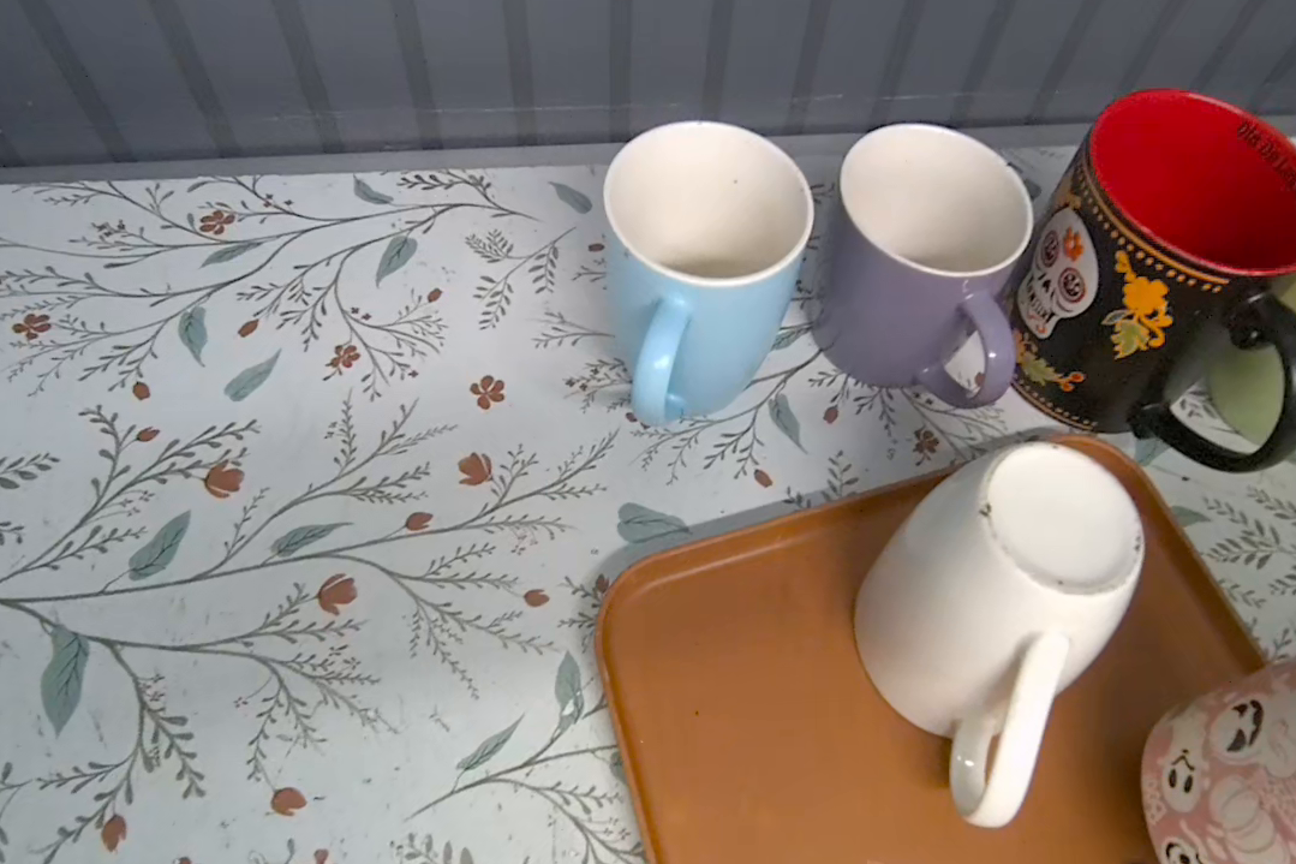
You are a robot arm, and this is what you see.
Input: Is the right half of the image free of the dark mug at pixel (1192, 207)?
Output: no
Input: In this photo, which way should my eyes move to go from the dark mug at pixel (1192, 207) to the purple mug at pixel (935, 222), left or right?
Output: left
